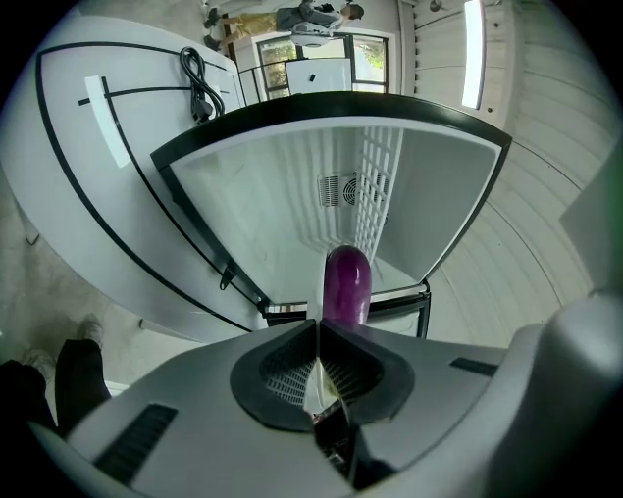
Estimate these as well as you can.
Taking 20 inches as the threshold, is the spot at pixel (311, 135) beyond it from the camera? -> nope
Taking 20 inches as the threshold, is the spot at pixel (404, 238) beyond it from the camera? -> nope
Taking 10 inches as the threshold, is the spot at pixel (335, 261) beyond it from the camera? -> nope
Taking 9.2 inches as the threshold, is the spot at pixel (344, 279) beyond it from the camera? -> nope
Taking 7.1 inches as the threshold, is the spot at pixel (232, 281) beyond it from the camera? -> yep
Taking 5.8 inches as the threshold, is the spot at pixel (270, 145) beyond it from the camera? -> yep
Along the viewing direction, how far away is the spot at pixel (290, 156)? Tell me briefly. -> Somewhere near 11.8 inches.
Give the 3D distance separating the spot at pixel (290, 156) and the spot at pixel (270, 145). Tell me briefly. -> Roughly 2.0 inches in a straight line.
